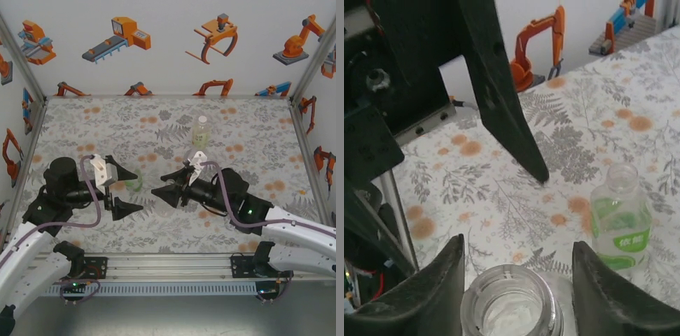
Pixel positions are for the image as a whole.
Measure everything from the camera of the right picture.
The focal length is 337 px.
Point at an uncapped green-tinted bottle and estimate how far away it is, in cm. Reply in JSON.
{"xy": [621, 226], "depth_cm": 34.1}
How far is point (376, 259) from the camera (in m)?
0.46
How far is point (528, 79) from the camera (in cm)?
77.4
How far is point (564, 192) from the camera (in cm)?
52.0
